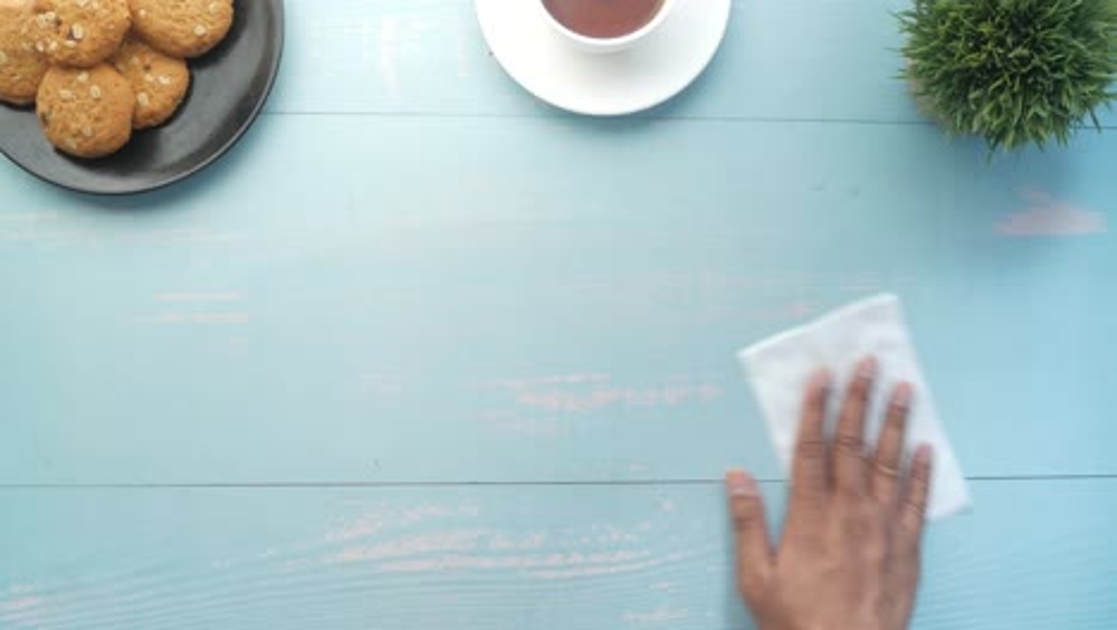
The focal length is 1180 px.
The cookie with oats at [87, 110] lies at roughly twenty-seven inches from the camera.
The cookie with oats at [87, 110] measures two inches across.
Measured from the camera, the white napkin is thirty inches away.
